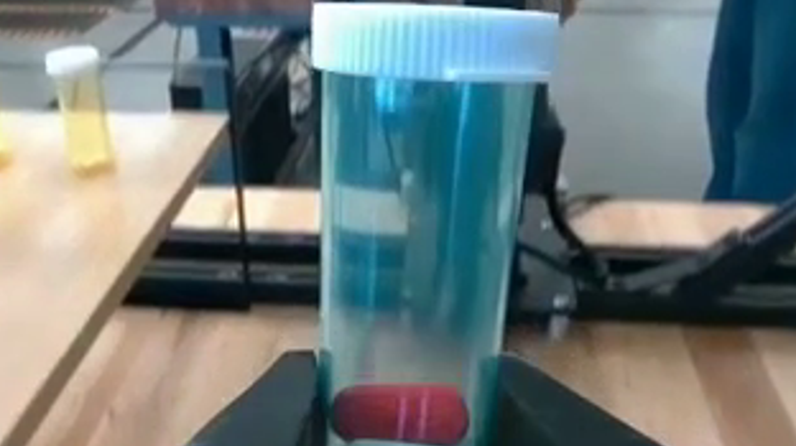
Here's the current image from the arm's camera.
Along its longest axis, the white cap measures 0.03 m.
The distance from the camera to the white cap is 0.08 m.
